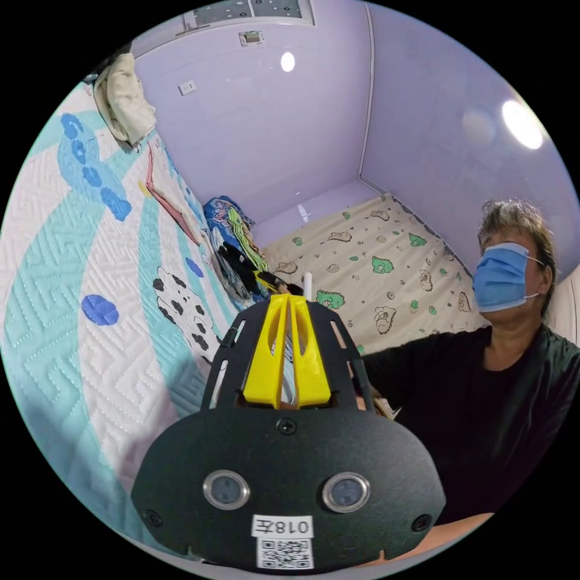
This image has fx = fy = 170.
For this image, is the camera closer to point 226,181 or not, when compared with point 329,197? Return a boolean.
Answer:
True
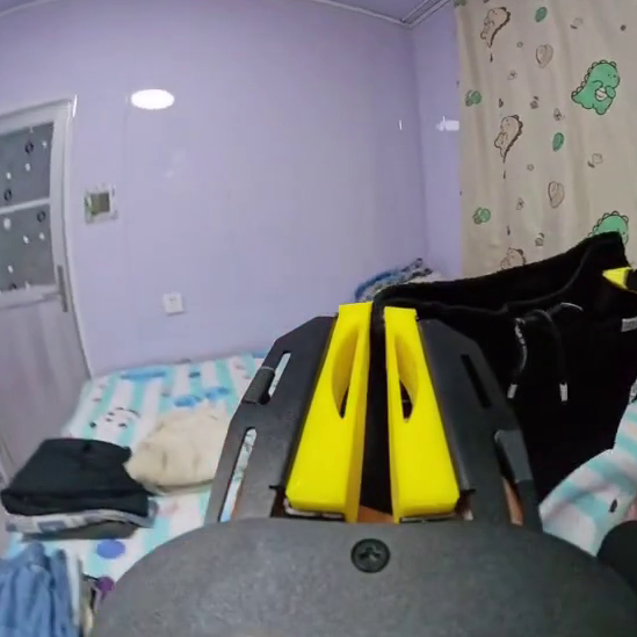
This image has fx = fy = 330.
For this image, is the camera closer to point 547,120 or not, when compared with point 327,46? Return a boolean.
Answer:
True
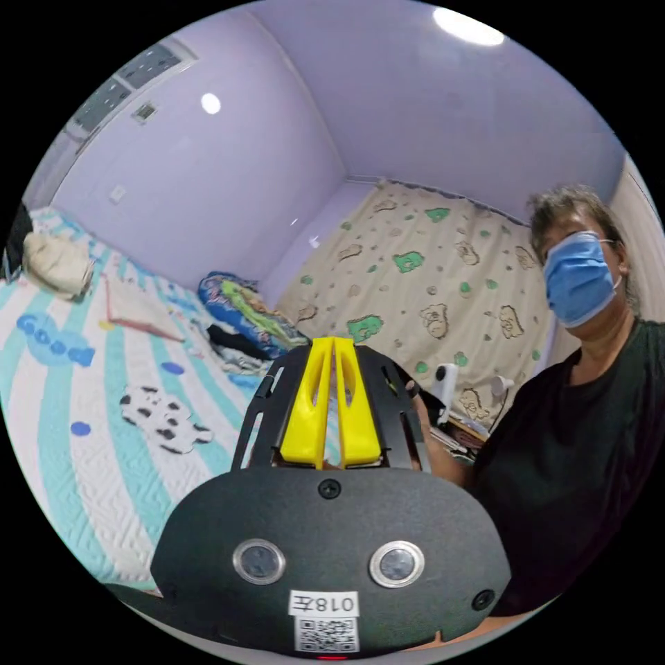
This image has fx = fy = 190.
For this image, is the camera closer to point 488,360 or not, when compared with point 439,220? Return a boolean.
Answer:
True
